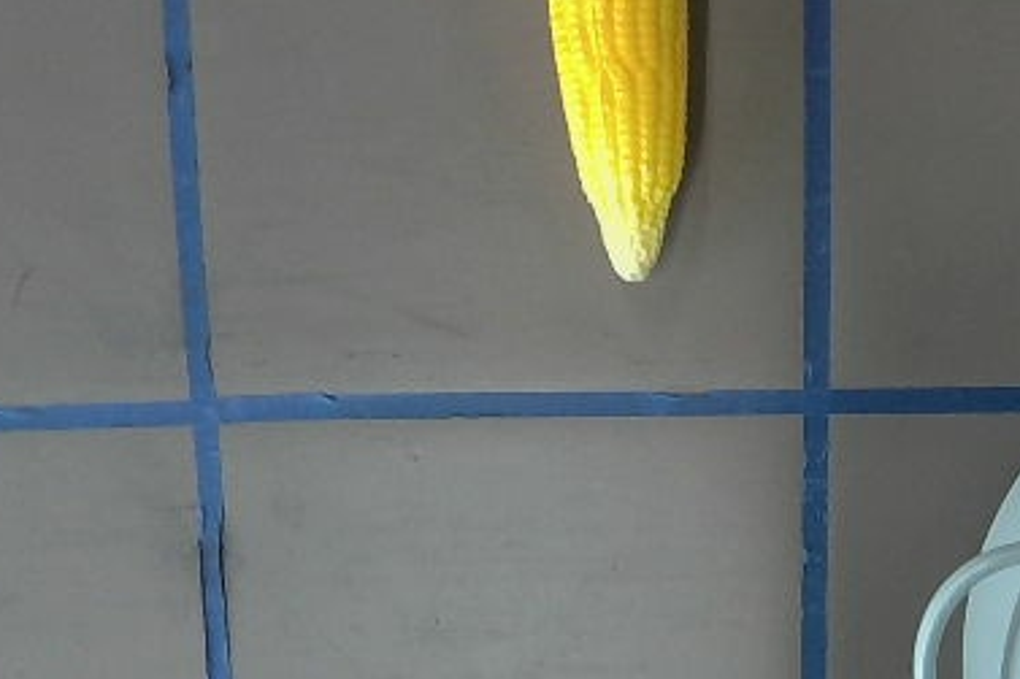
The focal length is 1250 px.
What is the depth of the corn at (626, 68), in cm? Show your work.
Real size ≈ 4.7 cm
Endpoints: (556, 71), (688, 66)
Apparent size = sqrt((688 - 556)^2 + (71 - 66)^2) = 132 px
Distance from the camera = focal length * real size / apparent size = 1250 * 4.7 / 132 = 44.5 cm
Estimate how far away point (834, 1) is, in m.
0.459
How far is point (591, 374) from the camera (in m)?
0.483
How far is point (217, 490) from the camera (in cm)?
49.7
